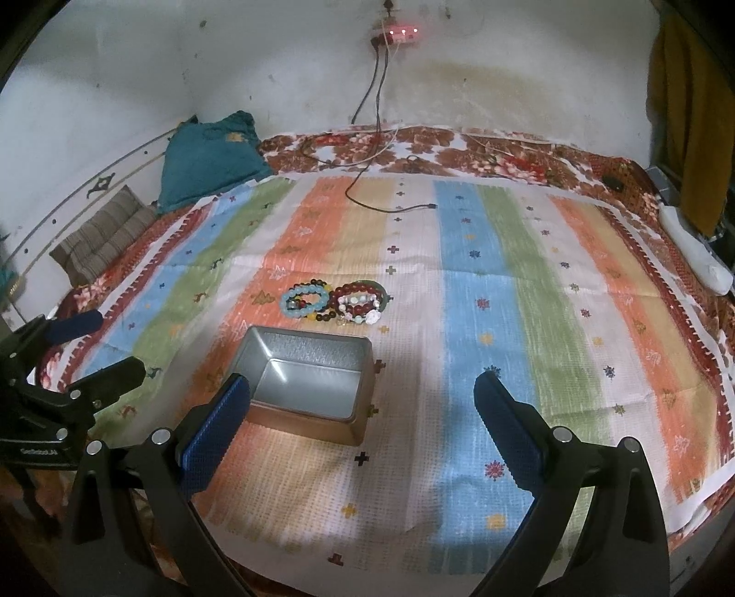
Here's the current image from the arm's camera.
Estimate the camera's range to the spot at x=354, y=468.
24.0 centimeters.
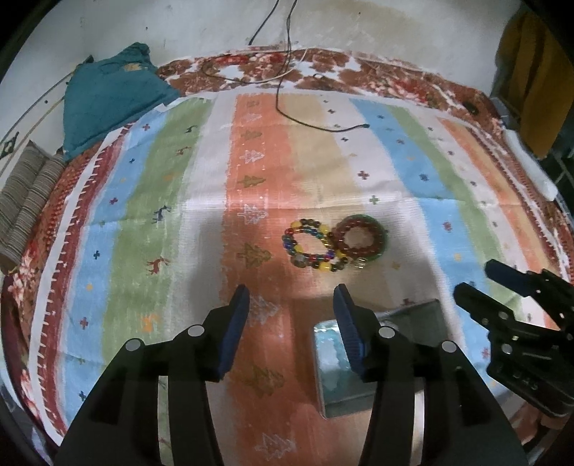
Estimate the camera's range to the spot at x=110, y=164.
35.7 centimeters.
